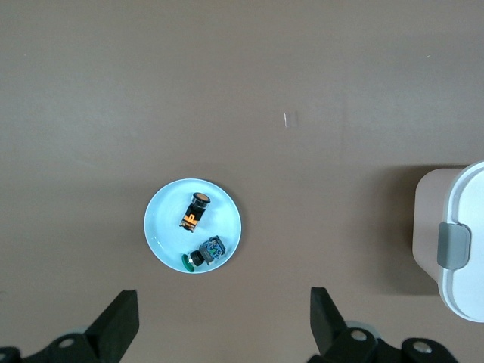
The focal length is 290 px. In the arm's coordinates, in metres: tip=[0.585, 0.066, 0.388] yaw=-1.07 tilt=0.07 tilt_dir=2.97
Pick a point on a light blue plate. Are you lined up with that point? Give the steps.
Light blue plate: pixel (169, 241)
Spot straight below the gripper: (248, 187)
Error right in the picture: about -0.158 m
Error up in the picture: about -0.104 m
Picture right, in the arm's axes = (cos(yaw), sin(yaw)) = (cos(-1.07), sin(-1.07)) = (0.480, -0.877)
Picture up, in the arm's axes = (-sin(yaw), cos(yaw)) = (0.877, 0.480)
Move = error right * picture right + error up * picture up = -0.158 * (0.480, -0.877) + (-0.104) * (0.877, 0.480) = (-0.167, 0.089) m
New position = tip + move = (0.585, 0.066) + (-0.167, 0.089) = (0.418, 0.155) m
Distance to move = sqrt((-0.167)^2 + 0.089^2) = 0.189 m
Lined up (within 0.02 m)? 0.189 >= 0.02, so no
